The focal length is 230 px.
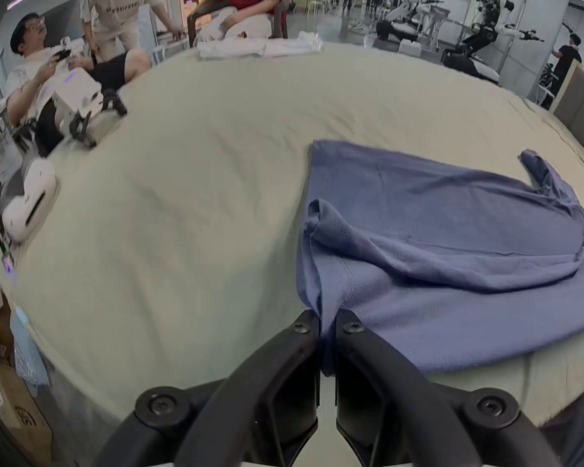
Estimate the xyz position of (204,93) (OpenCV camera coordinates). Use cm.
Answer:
(-20.8, -30.5, 43.2)

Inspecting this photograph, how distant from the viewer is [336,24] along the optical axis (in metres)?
3.274

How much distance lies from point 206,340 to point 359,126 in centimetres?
36.1

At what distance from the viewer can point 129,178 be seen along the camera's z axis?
0.292 metres

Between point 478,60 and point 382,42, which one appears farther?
point 382,42

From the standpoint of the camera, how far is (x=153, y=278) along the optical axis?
0.209m

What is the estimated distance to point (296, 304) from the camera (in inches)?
7.64

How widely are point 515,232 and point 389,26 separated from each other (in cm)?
399.9

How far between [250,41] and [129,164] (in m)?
0.662

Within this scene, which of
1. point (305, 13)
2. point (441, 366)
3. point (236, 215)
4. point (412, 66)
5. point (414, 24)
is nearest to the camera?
point (441, 366)

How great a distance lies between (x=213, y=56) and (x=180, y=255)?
2.442ft

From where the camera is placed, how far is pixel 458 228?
206mm

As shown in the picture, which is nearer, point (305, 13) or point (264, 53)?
point (264, 53)

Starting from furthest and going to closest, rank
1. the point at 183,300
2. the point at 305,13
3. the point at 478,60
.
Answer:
the point at 305,13 → the point at 478,60 → the point at 183,300

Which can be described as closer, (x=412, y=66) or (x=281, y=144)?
(x=281, y=144)

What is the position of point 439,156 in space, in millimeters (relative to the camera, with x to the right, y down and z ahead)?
(234, -122, 298)

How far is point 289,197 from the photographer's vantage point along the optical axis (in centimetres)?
25.7

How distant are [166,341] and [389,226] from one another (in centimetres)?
24.3

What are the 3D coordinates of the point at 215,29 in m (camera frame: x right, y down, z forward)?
(-0.418, -0.952, 0.772)

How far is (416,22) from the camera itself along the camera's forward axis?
7.516 feet

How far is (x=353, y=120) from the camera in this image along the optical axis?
0.345m

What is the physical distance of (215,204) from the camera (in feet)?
0.841

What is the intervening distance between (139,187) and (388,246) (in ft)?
1.061
